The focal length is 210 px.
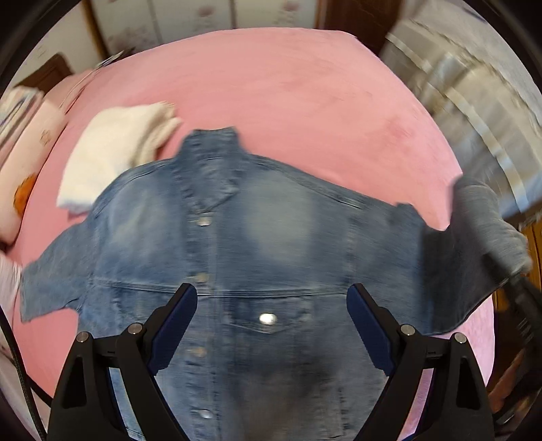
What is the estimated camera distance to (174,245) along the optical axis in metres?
0.320

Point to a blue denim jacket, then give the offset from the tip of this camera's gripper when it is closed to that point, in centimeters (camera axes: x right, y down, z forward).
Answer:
(271, 221), offset (0.3, -4.9, 21.1)

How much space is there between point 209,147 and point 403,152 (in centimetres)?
44.4

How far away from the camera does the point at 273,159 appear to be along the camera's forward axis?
0.383m

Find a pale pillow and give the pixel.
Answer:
[30, 163]

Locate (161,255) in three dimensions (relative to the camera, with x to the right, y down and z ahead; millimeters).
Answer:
(-181, 43, 312)

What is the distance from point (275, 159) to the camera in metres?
0.388

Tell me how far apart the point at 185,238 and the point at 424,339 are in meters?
0.337

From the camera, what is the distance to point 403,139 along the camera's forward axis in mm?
423

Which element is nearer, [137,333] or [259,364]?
[137,333]

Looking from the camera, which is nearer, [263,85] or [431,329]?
[431,329]

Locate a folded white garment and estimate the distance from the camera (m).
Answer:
[119,153], 0.343 m

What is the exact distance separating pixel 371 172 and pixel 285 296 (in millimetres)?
296

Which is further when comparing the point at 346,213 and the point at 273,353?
the point at 346,213

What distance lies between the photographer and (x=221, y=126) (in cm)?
42.9

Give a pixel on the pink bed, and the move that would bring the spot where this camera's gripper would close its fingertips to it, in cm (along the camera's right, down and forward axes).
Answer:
[305,85], offset (10.4, -46.0, 37.1)

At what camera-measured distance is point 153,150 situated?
0.373 meters

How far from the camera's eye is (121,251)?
30.7 cm

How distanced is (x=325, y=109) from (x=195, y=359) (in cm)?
59.6

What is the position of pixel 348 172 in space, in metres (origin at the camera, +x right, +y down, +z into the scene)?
(0.154, -0.114, 0.381)

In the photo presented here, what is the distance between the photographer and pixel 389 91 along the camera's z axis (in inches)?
20.26
